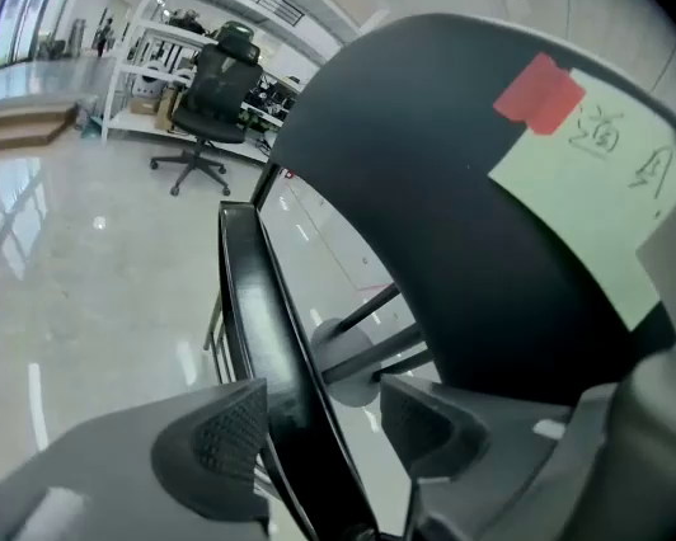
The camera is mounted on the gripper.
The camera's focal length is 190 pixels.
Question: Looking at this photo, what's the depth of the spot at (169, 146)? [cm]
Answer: 125 centimeters

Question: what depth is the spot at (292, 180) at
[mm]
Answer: 2448 millimeters

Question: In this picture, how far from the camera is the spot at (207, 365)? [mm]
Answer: 605 millimeters

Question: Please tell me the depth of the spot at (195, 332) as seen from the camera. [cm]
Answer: 65 centimeters

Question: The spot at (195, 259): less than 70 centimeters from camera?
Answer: Nope

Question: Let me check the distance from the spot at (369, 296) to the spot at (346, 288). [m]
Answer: 0.28 meters

